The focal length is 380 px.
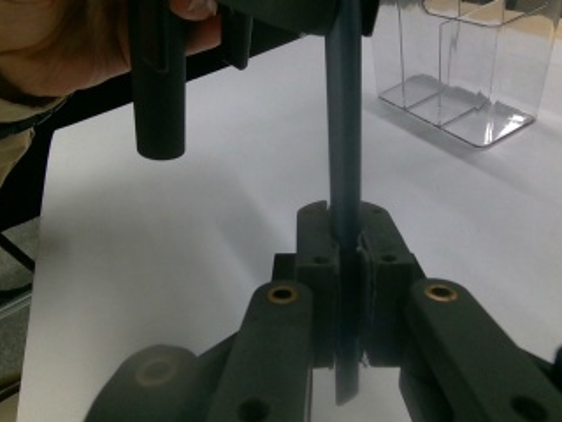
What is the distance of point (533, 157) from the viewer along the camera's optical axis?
24.0 cm

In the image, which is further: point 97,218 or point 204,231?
point 97,218

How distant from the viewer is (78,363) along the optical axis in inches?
8.62

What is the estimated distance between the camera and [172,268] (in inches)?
9.99

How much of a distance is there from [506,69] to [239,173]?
202 mm

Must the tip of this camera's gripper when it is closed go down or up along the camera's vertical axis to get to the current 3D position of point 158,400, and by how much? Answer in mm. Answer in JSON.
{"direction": "down", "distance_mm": 18}

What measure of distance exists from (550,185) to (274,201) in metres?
0.177

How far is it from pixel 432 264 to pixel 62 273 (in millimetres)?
250

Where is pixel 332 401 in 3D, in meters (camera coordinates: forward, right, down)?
(0.165, 0.023, 0.083)

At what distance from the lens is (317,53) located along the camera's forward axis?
1.513 ft

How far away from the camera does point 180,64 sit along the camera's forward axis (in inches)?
6.76

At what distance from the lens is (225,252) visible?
0.825 feet

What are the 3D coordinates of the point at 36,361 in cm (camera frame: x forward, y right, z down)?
(22.9, -14.1, 8.7)

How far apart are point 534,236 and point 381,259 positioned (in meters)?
0.170

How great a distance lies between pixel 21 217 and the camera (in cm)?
148.5

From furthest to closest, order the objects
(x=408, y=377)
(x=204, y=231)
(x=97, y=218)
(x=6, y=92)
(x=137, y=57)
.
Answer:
(x=97, y=218)
(x=204, y=231)
(x=6, y=92)
(x=137, y=57)
(x=408, y=377)

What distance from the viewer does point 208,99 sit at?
44.2cm

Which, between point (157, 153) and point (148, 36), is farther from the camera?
point (157, 153)

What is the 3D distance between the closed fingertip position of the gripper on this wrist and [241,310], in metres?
0.120

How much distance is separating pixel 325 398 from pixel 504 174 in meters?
0.177

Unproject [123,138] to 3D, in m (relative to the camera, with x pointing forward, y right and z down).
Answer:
(0.423, -0.168, -0.079)

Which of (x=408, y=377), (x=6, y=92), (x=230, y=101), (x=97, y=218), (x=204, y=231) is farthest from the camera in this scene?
(x=230, y=101)

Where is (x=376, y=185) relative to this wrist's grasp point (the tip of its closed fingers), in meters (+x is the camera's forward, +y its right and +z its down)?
(0.149, 0.050, -0.024)

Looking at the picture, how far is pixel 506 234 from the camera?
20.3cm

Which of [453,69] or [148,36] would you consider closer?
[148,36]

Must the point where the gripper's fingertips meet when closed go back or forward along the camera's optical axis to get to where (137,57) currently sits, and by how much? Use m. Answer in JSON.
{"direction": "forward", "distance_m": 0.053}

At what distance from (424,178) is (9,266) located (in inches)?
68.79
